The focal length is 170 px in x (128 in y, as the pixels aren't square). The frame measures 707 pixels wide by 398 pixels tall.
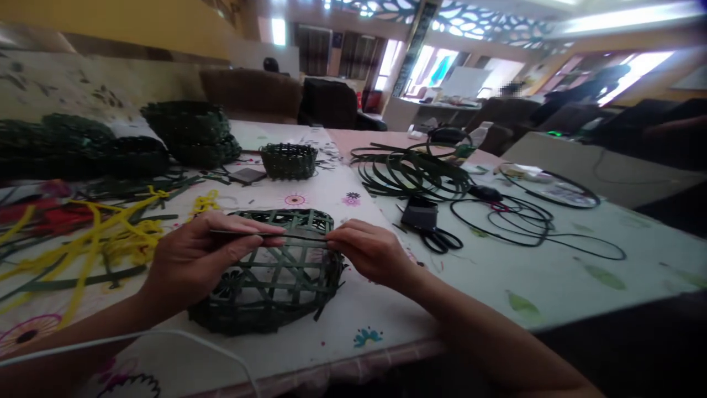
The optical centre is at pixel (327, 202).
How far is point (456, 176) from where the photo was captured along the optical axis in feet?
2.099

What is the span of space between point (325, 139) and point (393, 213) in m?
0.654

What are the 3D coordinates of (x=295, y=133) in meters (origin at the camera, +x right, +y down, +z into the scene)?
(-0.167, -0.481, 0.905)

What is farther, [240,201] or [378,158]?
[378,158]

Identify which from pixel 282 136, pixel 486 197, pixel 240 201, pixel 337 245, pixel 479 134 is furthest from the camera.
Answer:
pixel 282 136

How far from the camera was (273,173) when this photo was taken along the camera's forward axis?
0.512 m

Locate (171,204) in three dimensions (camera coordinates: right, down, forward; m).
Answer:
(-0.366, 0.005, 0.405)

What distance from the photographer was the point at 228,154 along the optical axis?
55.3 centimetres

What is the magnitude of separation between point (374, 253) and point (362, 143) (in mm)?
824

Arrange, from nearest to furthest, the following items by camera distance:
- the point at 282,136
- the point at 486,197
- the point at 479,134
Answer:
1. the point at 486,197
2. the point at 479,134
3. the point at 282,136

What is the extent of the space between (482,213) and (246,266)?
2.001 feet

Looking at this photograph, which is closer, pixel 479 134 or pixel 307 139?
pixel 479 134

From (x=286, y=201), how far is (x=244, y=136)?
1.742ft

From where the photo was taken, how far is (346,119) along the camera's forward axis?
4.953ft

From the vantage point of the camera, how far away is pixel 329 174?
57.9 cm

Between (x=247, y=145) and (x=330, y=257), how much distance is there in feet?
2.243

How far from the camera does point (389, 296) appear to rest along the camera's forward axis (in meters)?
0.264

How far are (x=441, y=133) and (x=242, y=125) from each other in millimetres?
1092

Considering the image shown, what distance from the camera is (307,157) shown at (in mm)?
489

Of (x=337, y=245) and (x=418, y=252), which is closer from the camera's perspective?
(x=337, y=245)

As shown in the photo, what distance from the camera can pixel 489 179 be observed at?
26.61 inches

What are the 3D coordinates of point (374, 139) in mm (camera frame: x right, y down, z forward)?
(265, -462, 951)

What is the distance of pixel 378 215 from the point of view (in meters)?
0.434
